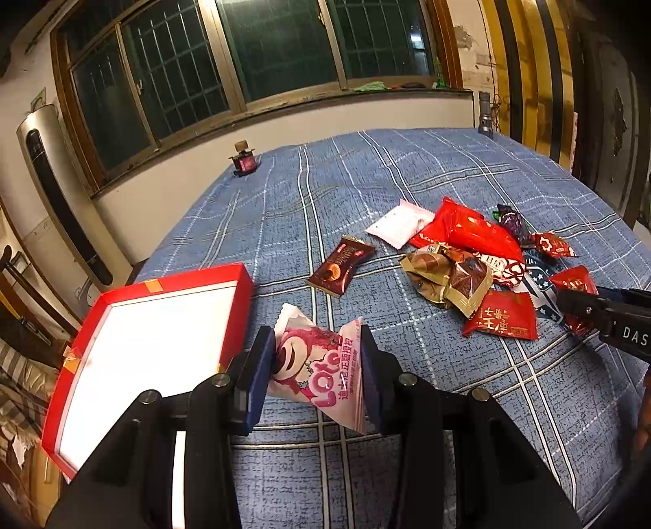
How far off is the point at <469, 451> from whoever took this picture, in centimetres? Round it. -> about 5 cm
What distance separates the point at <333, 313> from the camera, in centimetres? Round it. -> about 22 cm
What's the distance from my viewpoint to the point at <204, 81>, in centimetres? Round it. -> about 117 cm
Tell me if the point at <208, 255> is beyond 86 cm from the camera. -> no
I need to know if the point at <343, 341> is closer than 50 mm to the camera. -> no
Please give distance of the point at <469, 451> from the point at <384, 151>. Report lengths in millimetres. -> about 462 mm
